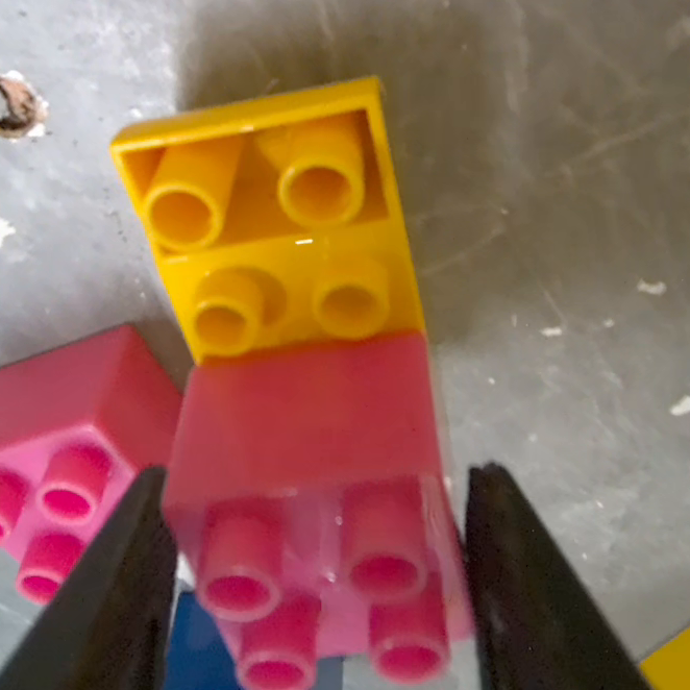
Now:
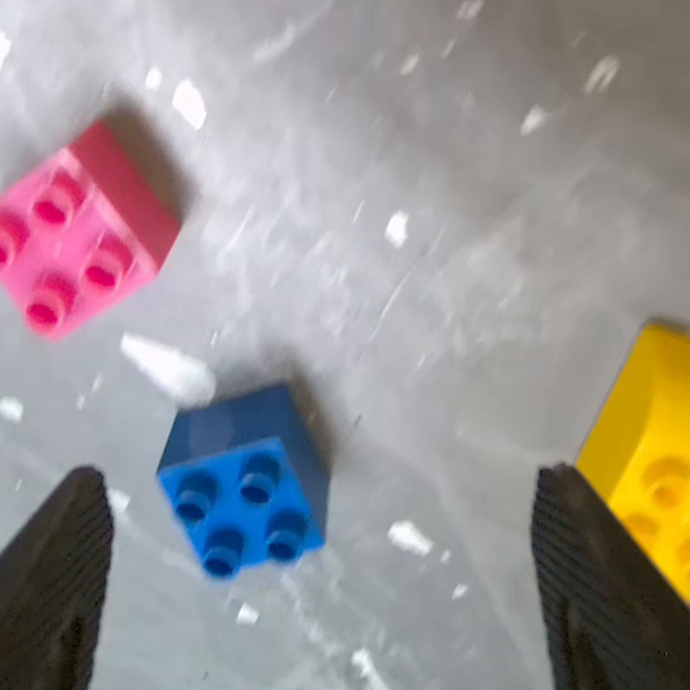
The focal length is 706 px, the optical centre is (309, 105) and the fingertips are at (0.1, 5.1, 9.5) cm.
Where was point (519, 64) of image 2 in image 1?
out of view
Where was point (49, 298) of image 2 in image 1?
[49, 572]
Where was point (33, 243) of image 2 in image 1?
[36, 512]
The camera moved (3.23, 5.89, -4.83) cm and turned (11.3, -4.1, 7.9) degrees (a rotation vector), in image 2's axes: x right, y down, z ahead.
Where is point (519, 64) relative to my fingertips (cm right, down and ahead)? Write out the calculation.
Match in image 1: out of view, so can't triangulate
Depth by eye ≈ 15.2 cm
Right of the camera = (x − centre x) × depth ÷ focal length = (519 − 309) × 15.2 ÷ 706 = 4.5 cm
Down from the camera = (y − centre y) × depth ÷ focal length = (64 − 105) × 15.2 ÷ 706 = -0.9 cm
Offset = (right, down, depth) − fingertips = (4.5, -0.9, 15.2) − (0.1, 5.1, 9.5) = (4.4, -6.0, 5.7) cm
If I closed now, would that point be between the fingertips? no
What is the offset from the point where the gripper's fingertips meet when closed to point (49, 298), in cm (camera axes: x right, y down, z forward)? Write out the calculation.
Match in image 1: (49, 572)
Lens distortion: small
Without the rotation = (49, 572) rotated by (-11.3, 4.1, -7.9) degrees = (151, 826)
Shift in y = 826 − 298 = 528 px
Pixels from centre = 826 − 105 = 721 px
Depth = (focal length × move down − pixels from centre × move ahead) ÷ shift = (706 × 5.89 − 721 × (-4.83)) ÷ 528 = (4158.34 − (-3482.43)) ÷ 528 = 7640.77 ÷ 528 = 14.5 cm
Right of the camera ≈ -5.4 cm
Down from the camera ≈ 3.7 cm
Offset = (right, down, depth) − fingertips = (-5.4, 3.7, 14.5) − (0.1, 5.1, 9.5) = (-5.5, -1.4, 5.0) cm
If I closed now, would that point be between the fingertips? no
